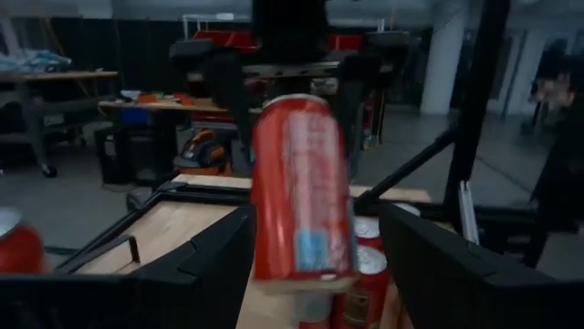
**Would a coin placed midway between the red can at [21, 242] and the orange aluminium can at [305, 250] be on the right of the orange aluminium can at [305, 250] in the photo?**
no

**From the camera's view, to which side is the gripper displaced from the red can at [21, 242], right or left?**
right

